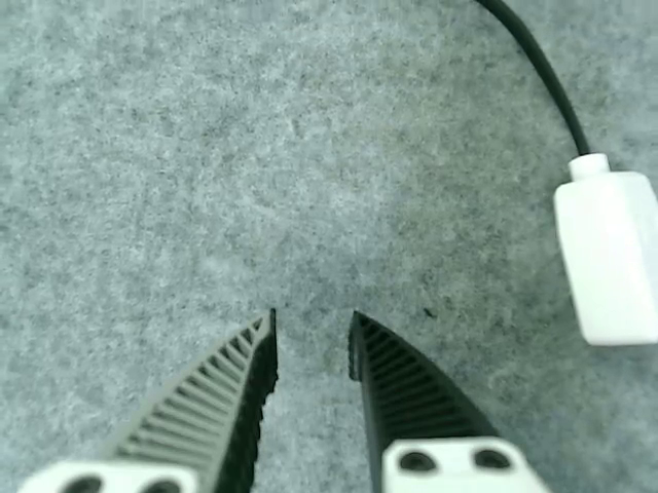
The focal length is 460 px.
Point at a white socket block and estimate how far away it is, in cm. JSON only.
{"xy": [607, 211], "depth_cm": 13.2}
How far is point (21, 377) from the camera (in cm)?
14.9
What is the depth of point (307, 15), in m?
0.16
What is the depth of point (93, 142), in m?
0.15
